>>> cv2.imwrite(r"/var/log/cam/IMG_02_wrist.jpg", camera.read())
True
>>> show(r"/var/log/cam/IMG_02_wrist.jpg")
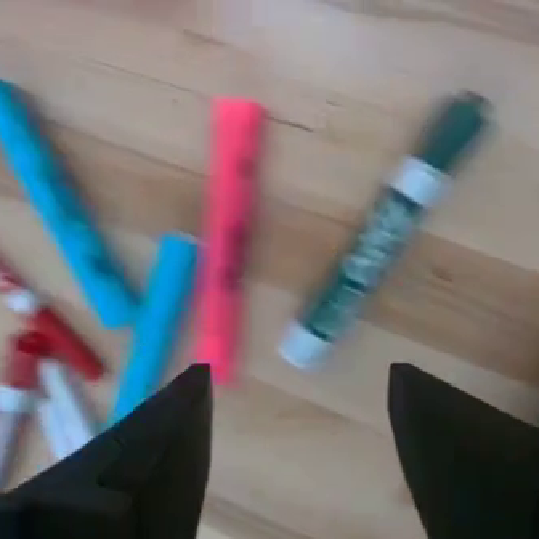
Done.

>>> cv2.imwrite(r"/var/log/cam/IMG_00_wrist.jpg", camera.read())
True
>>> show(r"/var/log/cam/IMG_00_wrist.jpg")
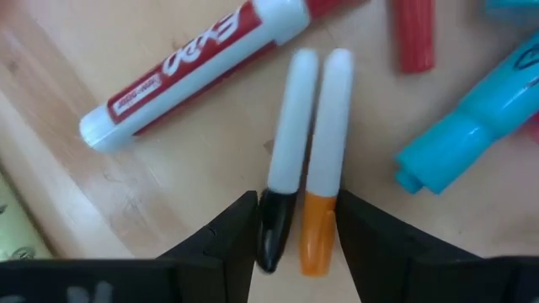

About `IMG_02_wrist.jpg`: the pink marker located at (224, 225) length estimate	12.2 centimetres
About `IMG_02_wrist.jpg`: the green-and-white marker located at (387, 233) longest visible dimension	12.5 centimetres
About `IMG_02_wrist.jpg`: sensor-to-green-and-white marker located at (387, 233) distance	19.5 centimetres
